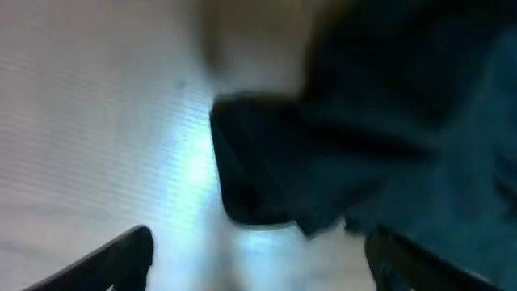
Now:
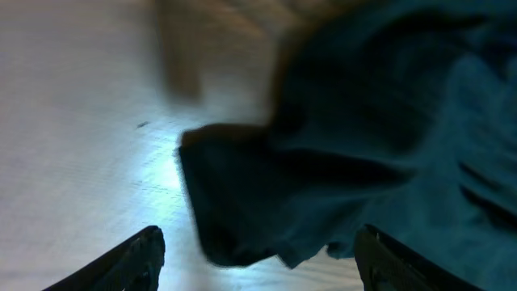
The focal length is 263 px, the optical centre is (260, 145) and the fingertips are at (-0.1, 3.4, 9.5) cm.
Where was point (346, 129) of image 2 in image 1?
[375, 102]
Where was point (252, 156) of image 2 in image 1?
[281, 122]
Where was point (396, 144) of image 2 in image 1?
[423, 119]
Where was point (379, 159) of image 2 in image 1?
[406, 135]
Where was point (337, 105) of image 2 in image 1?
[368, 79]
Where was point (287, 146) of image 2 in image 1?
[315, 115]
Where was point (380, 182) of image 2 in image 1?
[405, 158]
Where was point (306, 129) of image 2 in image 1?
[334, 99]
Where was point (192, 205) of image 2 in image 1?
[218, 169]
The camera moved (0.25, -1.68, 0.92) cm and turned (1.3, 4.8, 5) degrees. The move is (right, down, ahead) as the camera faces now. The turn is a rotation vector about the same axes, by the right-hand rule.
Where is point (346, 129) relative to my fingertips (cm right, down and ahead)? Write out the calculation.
Same point in image 1: (375, 102)
Lens distortion: small
With the camera's turn undone = (375, 102) rotated by (-1.3, -4.8, -5) degrees = (346, 101)
Parallax in y = 101 - 129 = -28 px
Pixels from centre = 101 - 145 = -44 px
Depth = (focal length · move down - pixels from centre · move ahead) / parallax = (263 · (-1.68) - (-44) · 0.92) / (-28) = (-441.84 - (-40.48)) / (-28) = -401.36 / (-28) = 14.3 cm
Right of the camera = (x - centre x) · depth / focal length = (346 - 260) · 14.3 / 263 = 4.7 cm
Down from the camera = (y - centre y) · depth / focal length = (129 - 145) · 14.3 / 263 = -0.9 cm
Offset = (right, down, depth) - fingertips = (4.7, -0.9, 14.3) - (-0.1, 3.4, 9.5) = (4.8, -4.3, 4.8) cm
Between the fingers? no
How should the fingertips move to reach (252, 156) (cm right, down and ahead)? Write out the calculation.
Same point in image 1: (281, 122)
Lens distortion: small
With the camera's turn undone = (281, 122) rotated by (-1.3, -4.8, -5) degrees = (257, 127)
Parallax in y = 127 - 156 = -29 px
Pixels from centre = 127 - 145 = -18 px
Depth = (focal length · move down - pixels from centre · move ahead) / parallax = (263 · (-1.68) - (-18) · 0.92) / (-29) = (-441.84 - (-16.56)) / (-29) = -425.28 / (-29) = 14.7 cm
Right of the camera = (x - centre x) · depth / focal length = (252 - 260) · 14.7 / 263 = -0.4 cm
Down from the camera = (y - centre y) · depth / focal length = (156 - 145) · 14.7 / 263 = 0.6 cm
Offset = (right, down, depth) - fingertips = (-0.4, 0.6, 14.7) - (-0.1, 3.4, 9.5) = (-0.3, -2.8, 5.2) cm
Between the fingers? no
